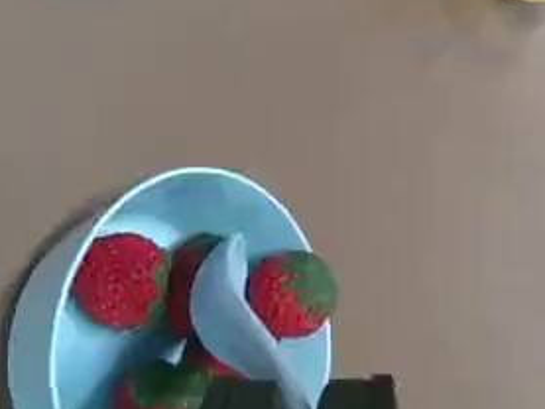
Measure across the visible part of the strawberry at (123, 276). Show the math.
Physical size ~ 3.2 cm
Edges: (102, 326), (140, 237)
Size in pixels = sqrt((140 - 102)**2 + (326 - 237)**2) = 97 px
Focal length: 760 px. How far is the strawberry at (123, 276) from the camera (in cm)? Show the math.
Depth = focal length * physical size / size in pixels = 760 * 3.2 / 97 = 25.1 cm
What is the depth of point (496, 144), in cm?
48.3
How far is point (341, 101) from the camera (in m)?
0.38
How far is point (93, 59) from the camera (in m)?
0.28
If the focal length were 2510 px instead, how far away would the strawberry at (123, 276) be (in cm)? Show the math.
Depth = focal length * physical size / size in pixels = 2510 * 3.2 / 97 = 82.8 cm
